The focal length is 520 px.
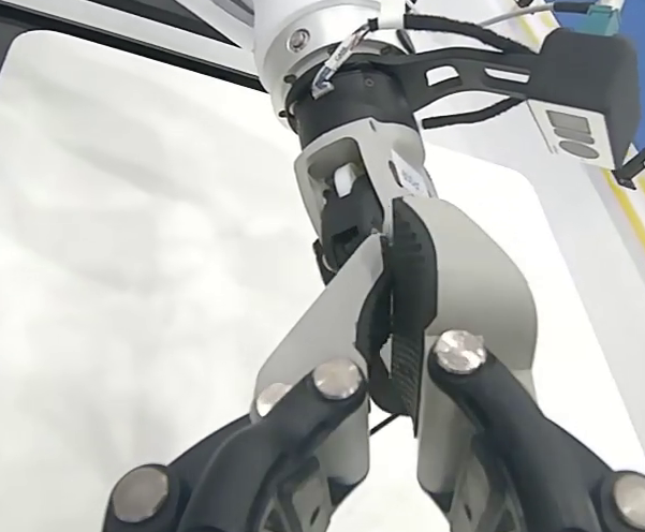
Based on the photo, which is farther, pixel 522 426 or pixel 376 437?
pixel 376 437

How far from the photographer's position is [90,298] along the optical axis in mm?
355

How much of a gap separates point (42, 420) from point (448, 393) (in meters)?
0.286

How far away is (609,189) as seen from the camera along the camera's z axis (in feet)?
5.797

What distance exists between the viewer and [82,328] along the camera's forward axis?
1.128 feet

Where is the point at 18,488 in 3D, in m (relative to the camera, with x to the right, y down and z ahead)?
(-0.149, 0.109, 0.298)

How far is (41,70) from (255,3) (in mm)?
240

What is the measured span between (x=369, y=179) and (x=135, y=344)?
20.5 cm

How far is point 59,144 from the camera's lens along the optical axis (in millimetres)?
390

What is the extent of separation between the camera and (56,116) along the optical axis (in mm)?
399

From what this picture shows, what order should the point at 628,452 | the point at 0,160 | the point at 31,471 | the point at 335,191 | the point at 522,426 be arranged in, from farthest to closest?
the point at 628,452
the point at 0,160
the point at 31,471
the point at 335,191
the point at 522,426

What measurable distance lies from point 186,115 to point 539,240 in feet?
1.303

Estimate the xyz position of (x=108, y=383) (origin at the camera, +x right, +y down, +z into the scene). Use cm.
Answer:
(-12.2, 6.7, 33.8)

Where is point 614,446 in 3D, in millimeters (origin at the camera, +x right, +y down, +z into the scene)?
(273, 174, 485)

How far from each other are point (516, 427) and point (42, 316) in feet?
1.048

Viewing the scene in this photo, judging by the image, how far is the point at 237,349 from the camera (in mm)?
379

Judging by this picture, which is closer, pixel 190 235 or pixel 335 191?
pixel 335 191

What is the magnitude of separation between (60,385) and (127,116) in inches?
8.08

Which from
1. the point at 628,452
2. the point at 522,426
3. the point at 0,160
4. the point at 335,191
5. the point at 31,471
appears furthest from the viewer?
the point at 628,452

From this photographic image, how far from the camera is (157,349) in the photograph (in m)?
0.357

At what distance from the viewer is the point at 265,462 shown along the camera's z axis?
0.080 metres

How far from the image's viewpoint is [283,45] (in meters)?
0.240

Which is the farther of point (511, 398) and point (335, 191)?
point (335, 191)
